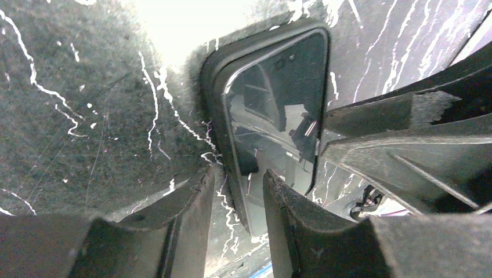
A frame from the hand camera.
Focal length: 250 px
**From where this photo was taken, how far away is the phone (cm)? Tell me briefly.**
The camera is 12 centimetres from the phone.

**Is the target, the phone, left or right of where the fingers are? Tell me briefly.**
Going by the photo, right.

